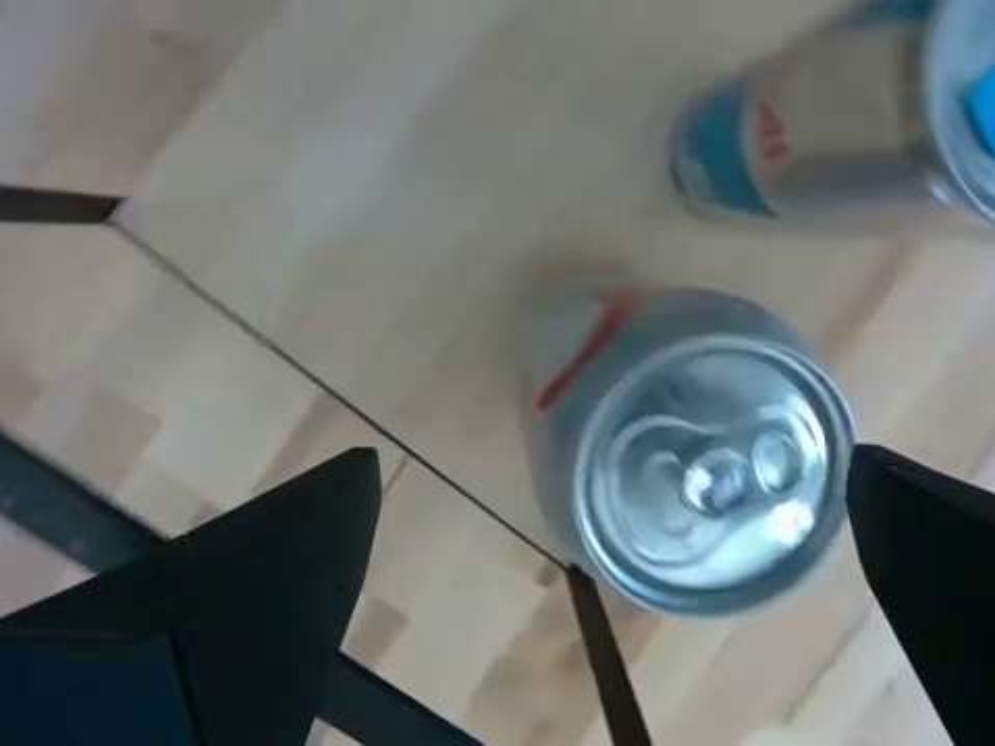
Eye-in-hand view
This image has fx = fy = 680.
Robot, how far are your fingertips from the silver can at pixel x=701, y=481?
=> 2.2 cm
